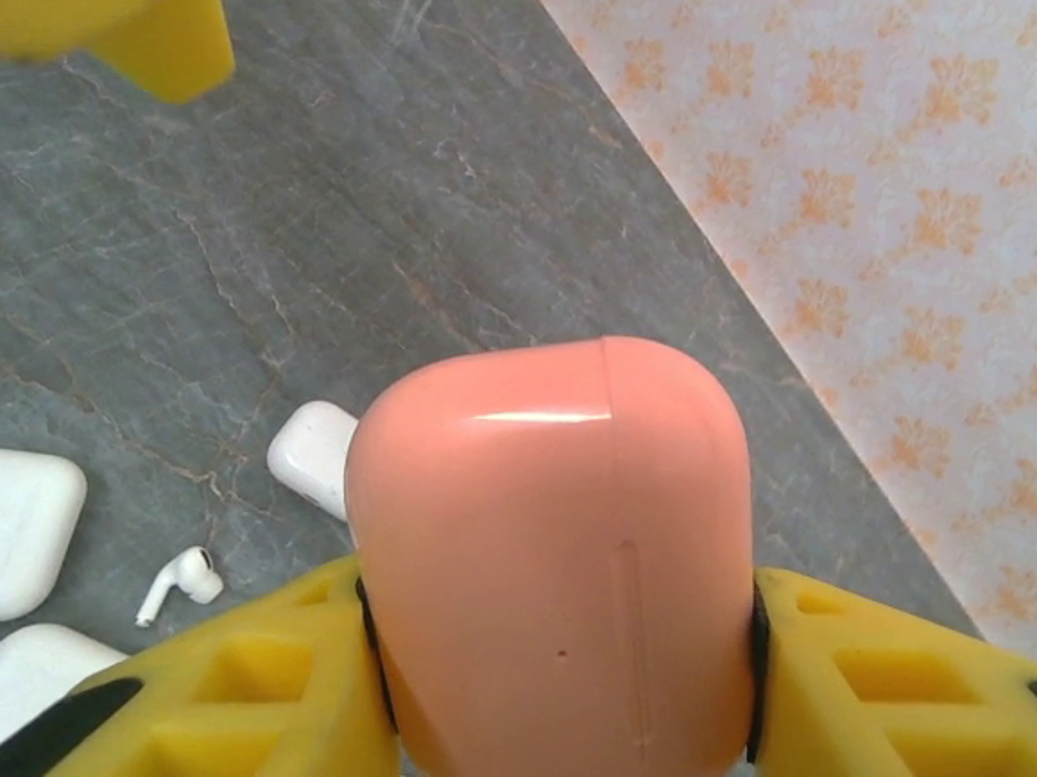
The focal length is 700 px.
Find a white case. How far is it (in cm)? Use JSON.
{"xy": [42, 486], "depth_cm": 25.6}
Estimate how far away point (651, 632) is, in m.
0.072
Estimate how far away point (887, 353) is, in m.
0.584
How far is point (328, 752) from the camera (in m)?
0.053
